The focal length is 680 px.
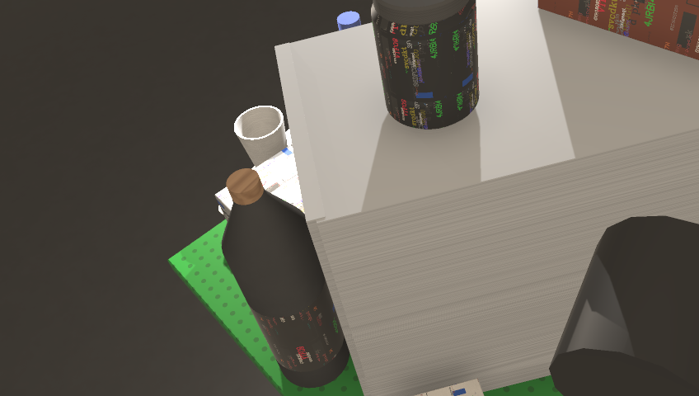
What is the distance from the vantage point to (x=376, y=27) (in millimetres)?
502

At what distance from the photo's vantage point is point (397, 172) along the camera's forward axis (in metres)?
0.528

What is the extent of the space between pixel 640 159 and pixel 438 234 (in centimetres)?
16.6

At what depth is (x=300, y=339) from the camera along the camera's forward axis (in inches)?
28.23

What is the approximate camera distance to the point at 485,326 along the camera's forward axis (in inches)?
25.81

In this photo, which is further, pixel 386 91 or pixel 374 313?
pixel 374 313

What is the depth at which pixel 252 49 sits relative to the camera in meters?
2.761

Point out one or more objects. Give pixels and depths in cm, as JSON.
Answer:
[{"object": "cup", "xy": [260, 127], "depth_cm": 103.7}, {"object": "bottle", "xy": [283, 282], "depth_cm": 64.4}]

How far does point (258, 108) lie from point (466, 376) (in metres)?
0.510

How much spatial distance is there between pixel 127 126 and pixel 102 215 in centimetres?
44.7

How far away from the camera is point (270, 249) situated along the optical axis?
62.1 cm

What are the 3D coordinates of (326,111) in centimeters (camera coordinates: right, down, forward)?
(-2.0, -7.5, 59.1)

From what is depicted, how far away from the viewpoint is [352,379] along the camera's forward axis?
795mm

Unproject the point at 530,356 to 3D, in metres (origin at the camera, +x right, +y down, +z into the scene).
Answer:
(0.192, 0.168, 0.716)

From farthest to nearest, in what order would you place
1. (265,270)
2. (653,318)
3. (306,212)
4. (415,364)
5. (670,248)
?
(415,364)
(265,270)
(306,212)
(670,248)
(653,318)

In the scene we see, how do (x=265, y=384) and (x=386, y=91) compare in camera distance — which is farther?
(x=265, y=384)

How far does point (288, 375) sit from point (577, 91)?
0.458 m

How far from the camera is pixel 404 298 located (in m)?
0.597
